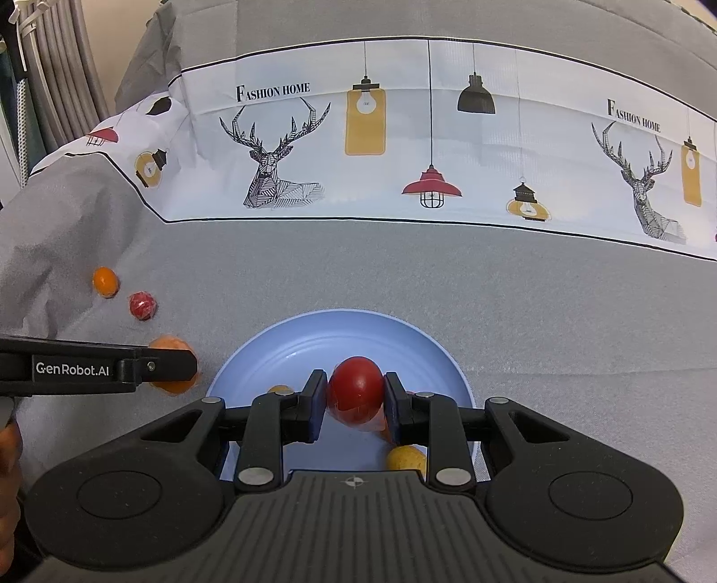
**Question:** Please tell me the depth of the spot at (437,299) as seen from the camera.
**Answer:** About 320 millimeters from the camera.

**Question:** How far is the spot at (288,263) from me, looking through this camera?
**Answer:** 376 millimeters from the camera.

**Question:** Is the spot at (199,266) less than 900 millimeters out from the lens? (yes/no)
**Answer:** yes

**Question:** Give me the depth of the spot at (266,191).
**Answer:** Depth: 477 millimeters.

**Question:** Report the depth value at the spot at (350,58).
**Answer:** The spot at (350,58) sits about 419 millimeters away.

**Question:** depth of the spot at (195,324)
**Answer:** Around 322 millimeters.

